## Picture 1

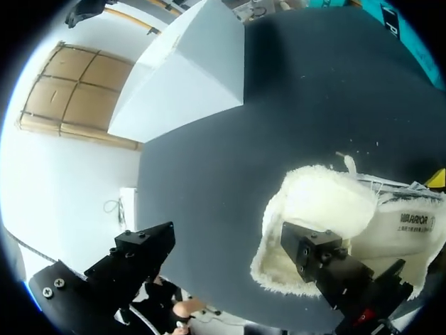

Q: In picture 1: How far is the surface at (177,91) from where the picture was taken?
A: I'd say 19.5 centimeters.
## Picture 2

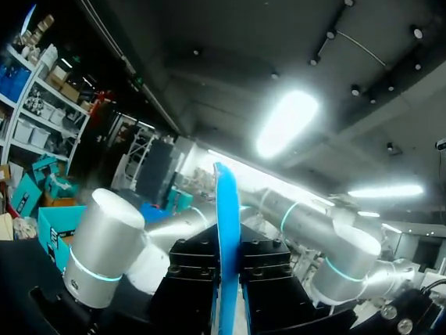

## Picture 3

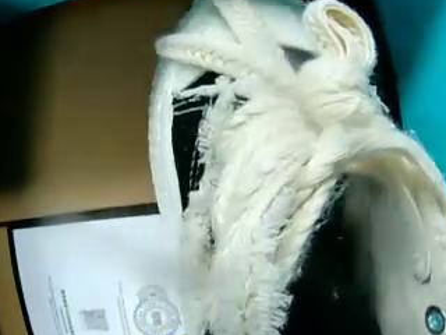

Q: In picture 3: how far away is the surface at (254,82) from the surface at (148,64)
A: ~7.7 centimeters
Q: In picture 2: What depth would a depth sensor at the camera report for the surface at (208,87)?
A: About 338.4 centimeters.
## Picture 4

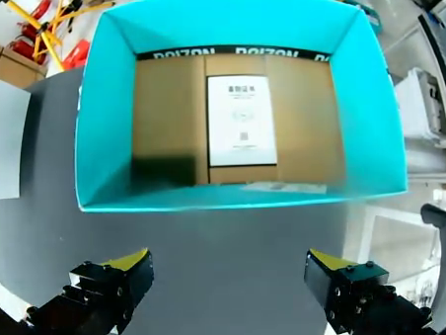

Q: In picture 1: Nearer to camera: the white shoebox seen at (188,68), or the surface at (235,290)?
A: The white shoebox seen at (188,68) is closer to the camera.
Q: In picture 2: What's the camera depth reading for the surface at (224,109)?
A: That's 400.5 centimeters.
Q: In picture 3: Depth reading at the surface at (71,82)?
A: I'd say 14.8 centimeters.
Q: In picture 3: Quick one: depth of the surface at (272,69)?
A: Its depth is about 9.9 centimeters.
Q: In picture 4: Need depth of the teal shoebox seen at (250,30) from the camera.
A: It's roughly 29.0 centimeters from the lens.
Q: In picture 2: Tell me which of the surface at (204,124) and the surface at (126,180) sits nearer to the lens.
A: That's the surface at (126,180).
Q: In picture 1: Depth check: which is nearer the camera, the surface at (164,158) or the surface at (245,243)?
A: I'd say the surface at (245,243).
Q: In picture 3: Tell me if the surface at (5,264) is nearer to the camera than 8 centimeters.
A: no
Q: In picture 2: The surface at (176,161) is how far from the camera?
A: Roughly 193.5 centimeters.
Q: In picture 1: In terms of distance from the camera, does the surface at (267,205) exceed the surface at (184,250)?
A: no
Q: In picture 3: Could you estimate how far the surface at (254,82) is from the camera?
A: Close to 9.9 centimeters.
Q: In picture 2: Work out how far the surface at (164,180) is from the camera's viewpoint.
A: The camera is 173.5 centimeters from the surface at (164,180).
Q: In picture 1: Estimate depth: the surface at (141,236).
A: It's roughly 7.2 centimeters from the lens.
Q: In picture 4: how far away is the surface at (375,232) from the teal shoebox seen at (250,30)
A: It comes to 46.4 centimeters.
